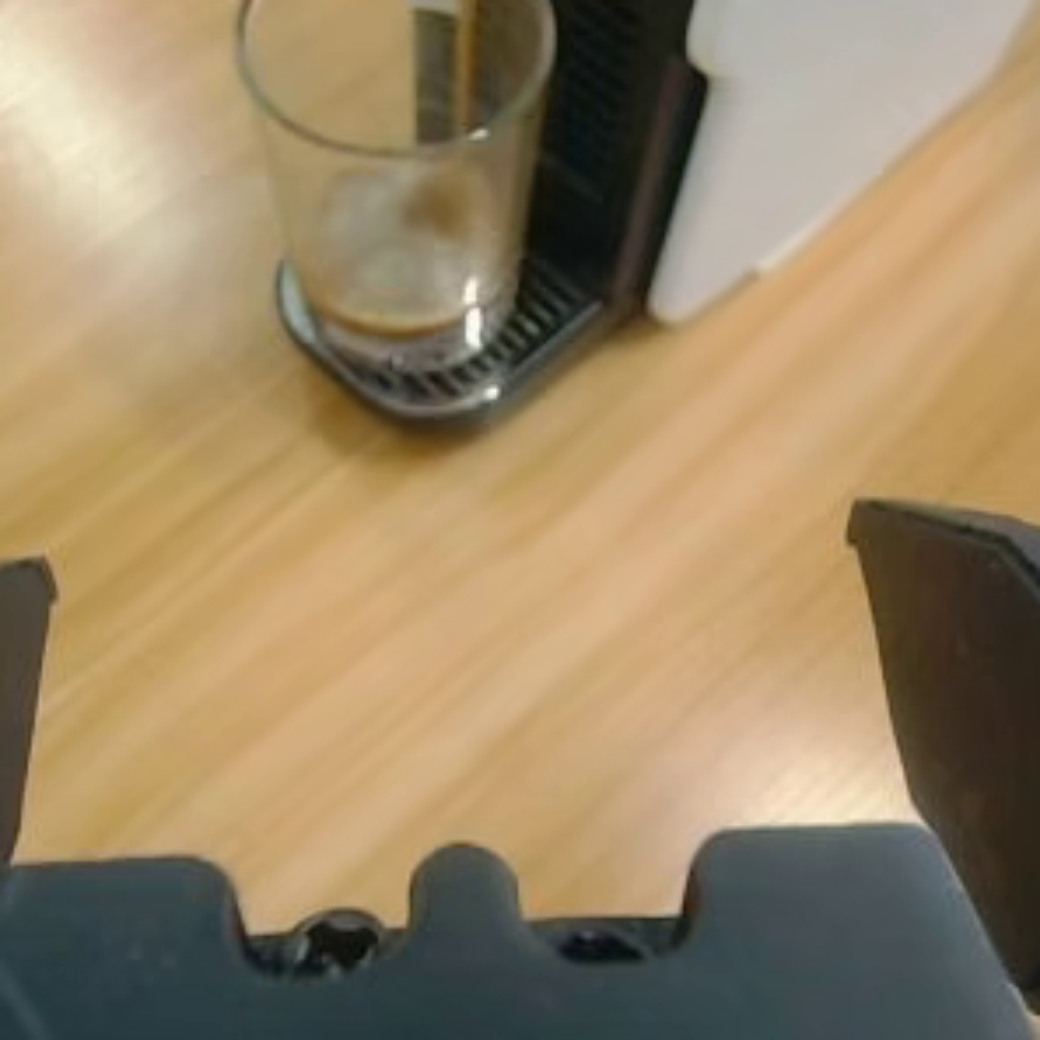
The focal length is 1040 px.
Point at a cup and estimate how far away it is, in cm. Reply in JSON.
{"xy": [400, 40], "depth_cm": 26.6}
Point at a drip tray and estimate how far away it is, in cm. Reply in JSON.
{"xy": [555, 320], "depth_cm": 30.1}
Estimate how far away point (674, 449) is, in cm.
31.4
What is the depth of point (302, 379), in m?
0.32
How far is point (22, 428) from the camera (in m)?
0.31
